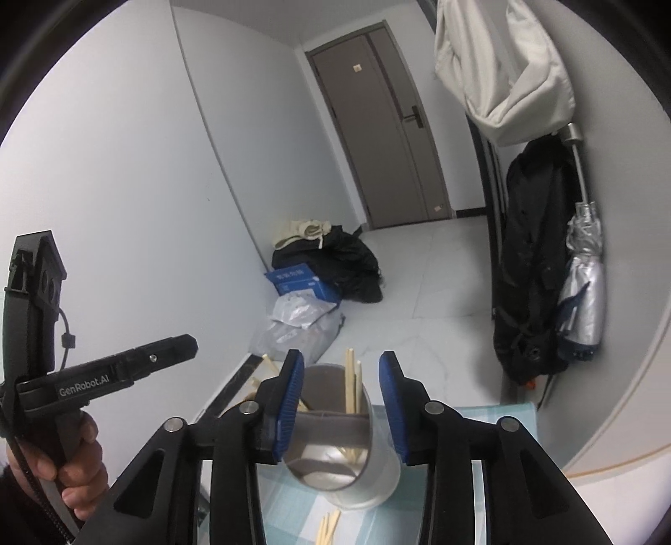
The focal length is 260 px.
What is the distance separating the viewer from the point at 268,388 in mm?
93

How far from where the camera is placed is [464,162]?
187.5 cm

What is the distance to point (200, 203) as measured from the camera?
1.041m

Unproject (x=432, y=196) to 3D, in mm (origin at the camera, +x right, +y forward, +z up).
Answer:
(844, 2197, 878)

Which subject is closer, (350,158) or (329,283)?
(329,283)

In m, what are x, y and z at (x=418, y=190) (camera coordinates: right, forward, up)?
(0.714, 2.219, 0.940)

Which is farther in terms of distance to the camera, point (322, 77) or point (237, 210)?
point (322, 77)

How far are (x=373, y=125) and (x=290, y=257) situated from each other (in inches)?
62.60

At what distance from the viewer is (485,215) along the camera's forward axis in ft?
6.645

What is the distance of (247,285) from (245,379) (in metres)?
0.487

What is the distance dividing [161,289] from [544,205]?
1187 millimetres

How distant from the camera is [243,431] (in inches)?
2.68

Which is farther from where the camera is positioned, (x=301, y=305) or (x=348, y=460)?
(x=301, y=305)

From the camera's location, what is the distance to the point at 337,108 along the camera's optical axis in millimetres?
2015

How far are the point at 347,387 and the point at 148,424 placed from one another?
3.378 ft

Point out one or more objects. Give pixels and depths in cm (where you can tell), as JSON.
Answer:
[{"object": "cloth", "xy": [294, 511]}, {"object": "holder", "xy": [339, 444], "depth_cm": 24.3}]

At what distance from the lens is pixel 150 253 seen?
0.825 m

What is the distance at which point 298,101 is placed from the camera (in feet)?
5.758
